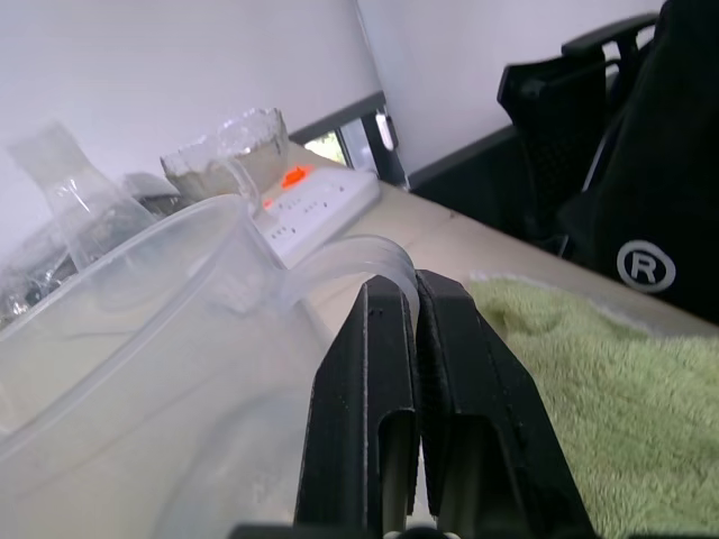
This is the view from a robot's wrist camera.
How far does the camera sit from the spot at [320, 390] (centimetres)? Answer in a sentence.
The picture puts the spot at [320, 390] at a depth of 6.4 cm.

Please compare the spot at [300, 20] and the spot at [379, 202] and say which is nearer to the camera. Answer in a sentence.
Of the spot at [300, 20] and the spot at [379, 202], the one in front from the camera's view is the spot at [379, 202].

Which is at less depth: the spot at [49, 272] or the spot at [448, 378]? Answer in a sentence.
The spot at [49, 272] and the spot at [448, 378] differ in depth, and the closer of them is the spot at [448, 378].

Range to the spot at [299, 221] (centimetres)? Answer in a sentence.
Measured from the camera, the spot at [299, 221] is 41.1 cm away.

Are the camera and the spot at [539, 167] separated by more than 100 cm?
no

